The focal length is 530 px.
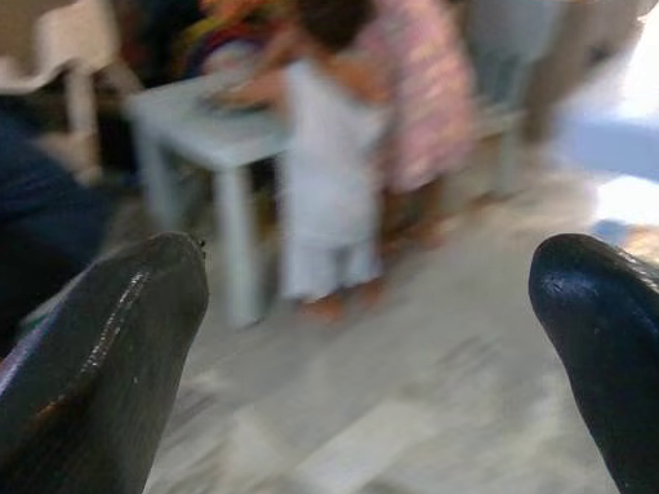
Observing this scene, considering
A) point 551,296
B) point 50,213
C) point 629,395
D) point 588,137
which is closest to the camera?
point 629,395

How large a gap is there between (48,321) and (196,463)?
100.6cm

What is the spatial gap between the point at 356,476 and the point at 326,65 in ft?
2.404

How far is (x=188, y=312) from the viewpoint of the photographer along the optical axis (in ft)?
0.319

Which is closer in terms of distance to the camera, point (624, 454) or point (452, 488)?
point (624, 454)

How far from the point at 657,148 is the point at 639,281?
1.029ft

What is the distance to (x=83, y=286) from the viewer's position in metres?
0.075

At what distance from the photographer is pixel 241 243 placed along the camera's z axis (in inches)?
44.59

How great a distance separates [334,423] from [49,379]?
3.361ft

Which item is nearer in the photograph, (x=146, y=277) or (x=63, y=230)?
(x=146, y=277)

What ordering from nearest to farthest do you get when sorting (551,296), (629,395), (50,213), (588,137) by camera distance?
(629,395) < (551,296) < (588,137) < (50,213)

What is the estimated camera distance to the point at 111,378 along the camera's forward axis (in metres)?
0.066

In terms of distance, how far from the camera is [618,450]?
0.265 feet

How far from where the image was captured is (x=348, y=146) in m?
1.000

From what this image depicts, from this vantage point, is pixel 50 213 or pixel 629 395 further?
pixel 50 213

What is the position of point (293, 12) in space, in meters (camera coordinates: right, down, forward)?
(-0.063, -0.407, 0.903)

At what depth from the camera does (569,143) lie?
35.9 cm

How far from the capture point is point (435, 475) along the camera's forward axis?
940mm

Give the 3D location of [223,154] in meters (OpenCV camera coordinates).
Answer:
(-0.205, -0.180, 1.021)

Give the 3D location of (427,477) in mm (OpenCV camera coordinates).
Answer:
(172, 405, 936)

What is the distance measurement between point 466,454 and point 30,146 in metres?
0.943

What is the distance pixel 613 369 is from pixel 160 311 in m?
0.068

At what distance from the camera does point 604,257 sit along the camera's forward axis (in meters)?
0.084
